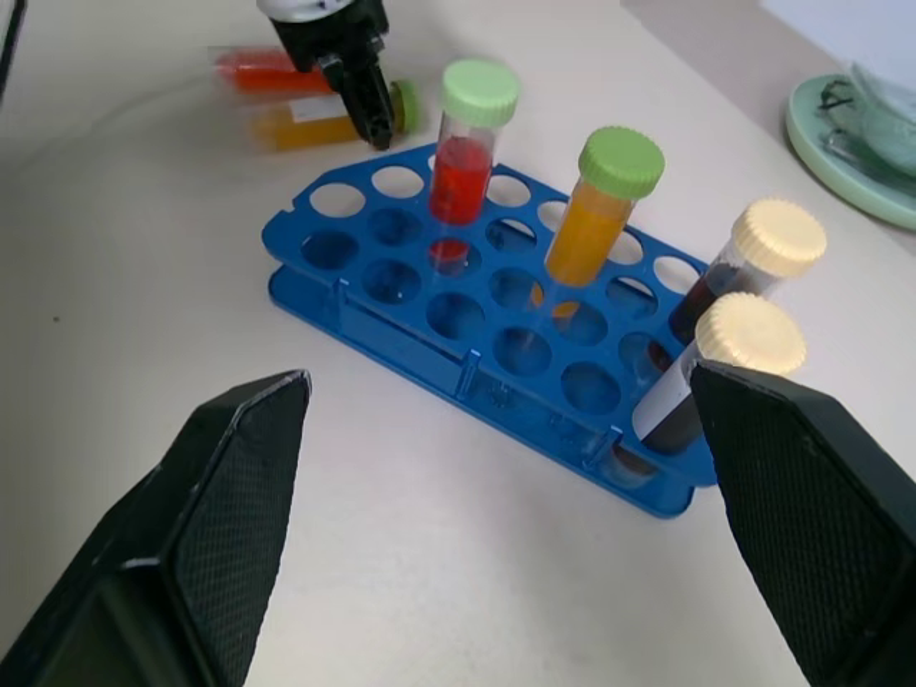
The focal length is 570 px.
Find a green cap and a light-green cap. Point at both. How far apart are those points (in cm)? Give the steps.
Green cap: pixel (481, 89), depth ≈ 23.9 cm
Light-green cap: pixel (405, 86), depth ≈ 39.1 cm
Offset in the image plane ≈ 8.4 cm
Depth offset = 39.1 - 23.9 = 15.2 cm
Distance = sqrt(offset in the image plane^2 + depth offset^2) = sqrt(8.4^2 + 15.2^2) = 17.4 cm
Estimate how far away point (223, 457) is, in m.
0.066
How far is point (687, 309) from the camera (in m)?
0.268
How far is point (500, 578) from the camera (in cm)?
24.6
